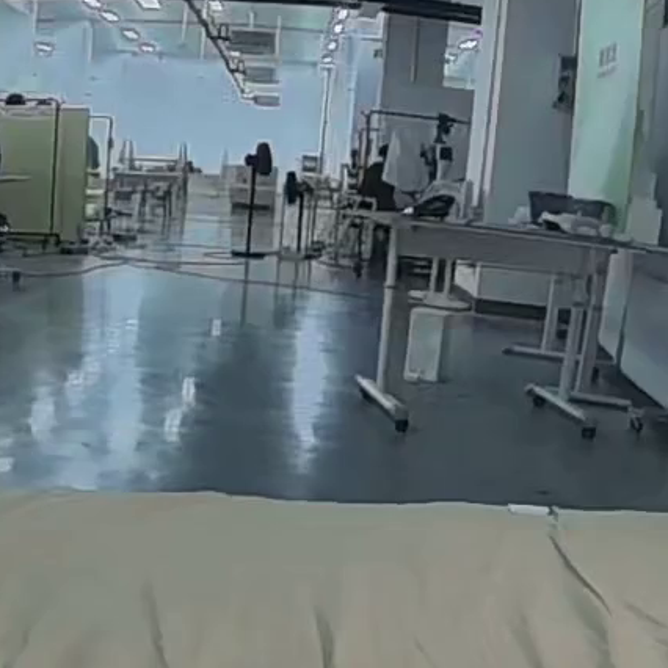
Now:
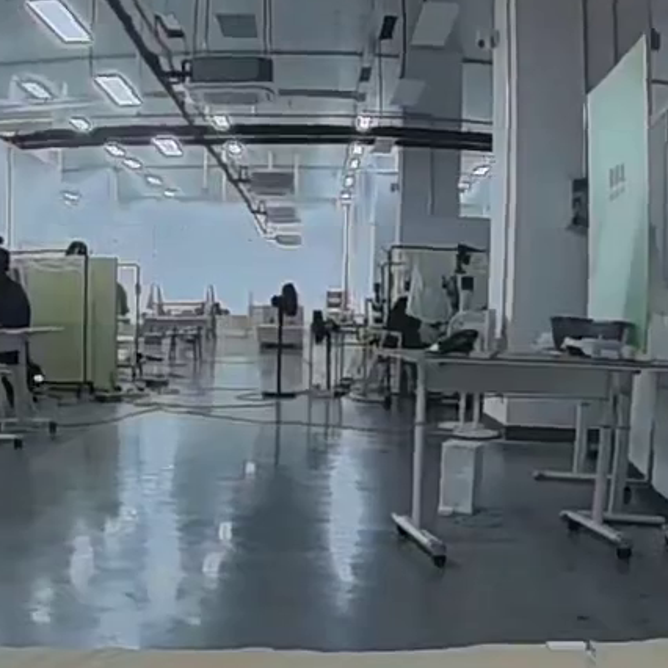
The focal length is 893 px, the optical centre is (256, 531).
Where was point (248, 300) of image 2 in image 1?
[221, 159]
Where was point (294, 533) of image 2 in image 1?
[257, 392]
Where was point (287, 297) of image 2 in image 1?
[262, 157]
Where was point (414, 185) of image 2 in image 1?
[398, 53]
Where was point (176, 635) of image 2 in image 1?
[133, 484]
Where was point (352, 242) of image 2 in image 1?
[330, 106]
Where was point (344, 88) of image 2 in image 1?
out of view
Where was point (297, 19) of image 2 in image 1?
out of view
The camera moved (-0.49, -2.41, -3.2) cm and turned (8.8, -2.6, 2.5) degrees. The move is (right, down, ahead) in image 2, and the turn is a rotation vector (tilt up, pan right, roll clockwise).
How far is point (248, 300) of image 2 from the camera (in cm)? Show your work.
Match in image 1: (221, 159)
Lens distortion: too large to triangulate
Depth ~ 705.7 cm
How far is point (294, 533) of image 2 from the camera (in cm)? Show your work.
Match in image 1: (257, 392)
Lens distortion: small
Without the rotation = (257, 392) rotated by (-8.8, 2.6, -2.5) degrees = (294, 529)
Parallax in y = 529 - 533 = -4 px, too small to triangulate
Depth ~ 357.6 cm
